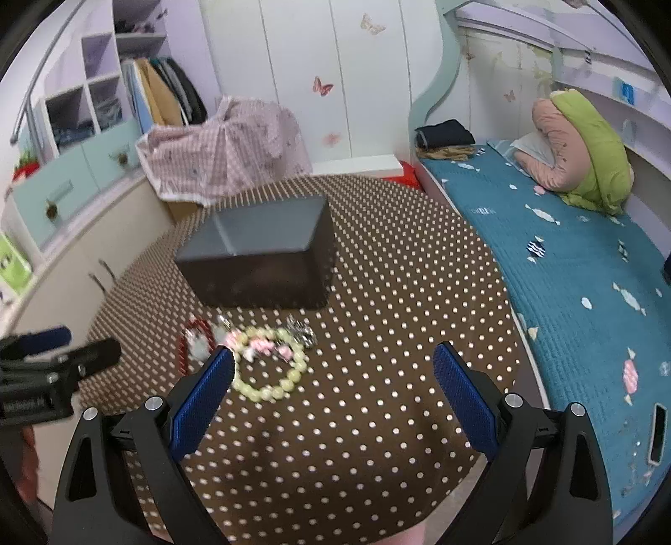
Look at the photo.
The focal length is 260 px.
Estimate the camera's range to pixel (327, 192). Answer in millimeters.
421 mm.
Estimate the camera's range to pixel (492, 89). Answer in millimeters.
1066 mm.
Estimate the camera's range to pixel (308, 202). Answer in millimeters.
250 mm.
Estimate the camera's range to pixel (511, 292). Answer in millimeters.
546 mm.
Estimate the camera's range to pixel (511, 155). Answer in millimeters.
1127 mm.
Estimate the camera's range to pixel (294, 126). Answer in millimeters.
1278 mm.
